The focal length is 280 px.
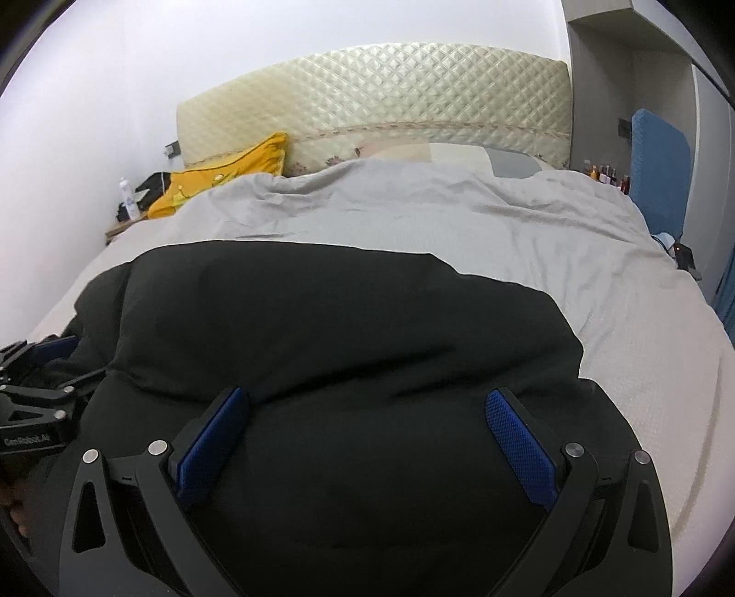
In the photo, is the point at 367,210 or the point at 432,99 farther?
the point at 432,99

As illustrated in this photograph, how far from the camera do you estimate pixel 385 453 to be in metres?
0.095

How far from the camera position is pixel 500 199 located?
484 millimetres

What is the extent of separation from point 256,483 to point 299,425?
0.102 ft

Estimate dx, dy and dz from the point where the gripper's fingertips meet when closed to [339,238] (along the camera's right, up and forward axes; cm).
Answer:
(-4.7, 15.2, 34.1)

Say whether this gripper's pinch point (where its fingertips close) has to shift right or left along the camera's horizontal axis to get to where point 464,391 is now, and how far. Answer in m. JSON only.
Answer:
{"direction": "right", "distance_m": 0.043}

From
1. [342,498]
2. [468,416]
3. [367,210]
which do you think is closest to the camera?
[342,498]

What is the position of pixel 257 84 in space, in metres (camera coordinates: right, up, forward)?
(-0.420, 0.863, 0.779)

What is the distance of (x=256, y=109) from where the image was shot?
2.770 ft

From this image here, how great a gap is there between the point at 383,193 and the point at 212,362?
1.714ft

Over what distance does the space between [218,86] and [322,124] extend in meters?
0.523

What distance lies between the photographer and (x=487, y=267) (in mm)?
365

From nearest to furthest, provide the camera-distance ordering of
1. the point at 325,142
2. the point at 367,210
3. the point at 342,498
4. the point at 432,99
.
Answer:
the point at 342,498 < the point at 367,210 < the point at 432,99 < the point at 325,142

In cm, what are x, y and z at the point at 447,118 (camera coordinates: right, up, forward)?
(28.6, 66.2, 80.3)

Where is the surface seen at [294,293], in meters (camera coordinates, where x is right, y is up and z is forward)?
(-0.031, 0.006, 0.122)

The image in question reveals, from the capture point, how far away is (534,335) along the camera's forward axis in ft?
0.390

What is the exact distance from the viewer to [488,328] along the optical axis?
4.70 inches

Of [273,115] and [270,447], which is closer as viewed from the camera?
[270,447]

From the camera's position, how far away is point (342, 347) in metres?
0.116

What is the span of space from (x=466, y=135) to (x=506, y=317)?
0.981 meters

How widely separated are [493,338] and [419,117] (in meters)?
0.986

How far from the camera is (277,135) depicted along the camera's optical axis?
2.836ft

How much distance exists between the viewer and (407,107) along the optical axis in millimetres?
803

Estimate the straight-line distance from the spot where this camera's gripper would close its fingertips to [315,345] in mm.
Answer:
33

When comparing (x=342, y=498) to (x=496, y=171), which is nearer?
(x=342, y=498)

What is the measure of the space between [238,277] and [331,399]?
71 mm

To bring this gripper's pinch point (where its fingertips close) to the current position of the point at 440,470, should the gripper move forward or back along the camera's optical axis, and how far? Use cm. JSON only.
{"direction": "back", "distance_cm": 4.0}
